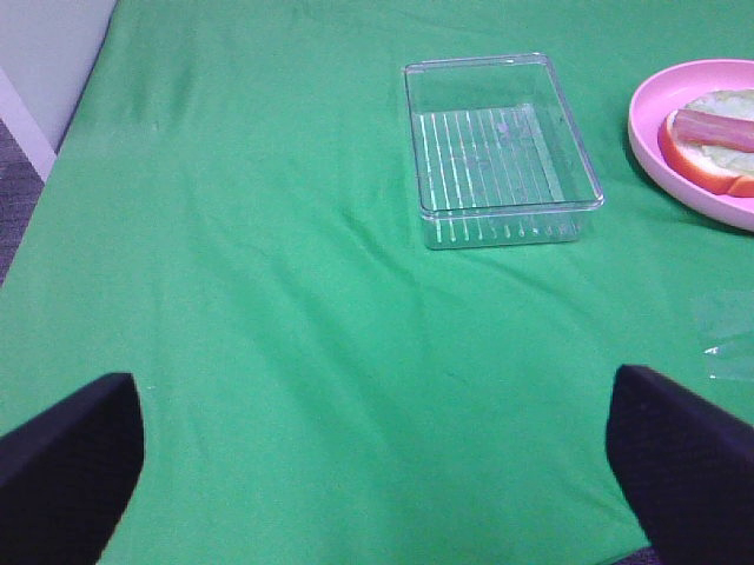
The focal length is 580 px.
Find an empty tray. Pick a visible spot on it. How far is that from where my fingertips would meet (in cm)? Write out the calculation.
Where the fingertips would meet: pixel (374, 409), depth ≈ 12.1 cm
Empty tray: pixel (501, 148), depth ≈ 52.8 cm
Forward = object depth − fingertip depth = 52.8 − 12.1 = 40.7 cm
Right of the fingertips ≈ 11.5 cm
Down from the fingertips ≈ -13.0 cm
Straight-line distance = √(forward² + right² + down²) = √(40.7² + 11.5² + (-13.0)²) = 44.2 cm
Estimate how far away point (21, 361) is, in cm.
40.6
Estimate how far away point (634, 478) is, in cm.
11.2
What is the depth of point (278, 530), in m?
0.331
